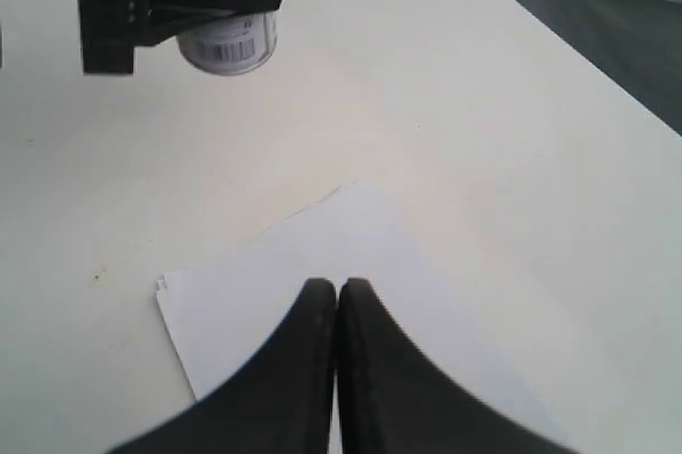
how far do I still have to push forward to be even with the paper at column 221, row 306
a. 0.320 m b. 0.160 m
a
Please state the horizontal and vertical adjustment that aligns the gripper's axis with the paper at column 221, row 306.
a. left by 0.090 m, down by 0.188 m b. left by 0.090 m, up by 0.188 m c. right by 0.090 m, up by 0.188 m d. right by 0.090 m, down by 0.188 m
a
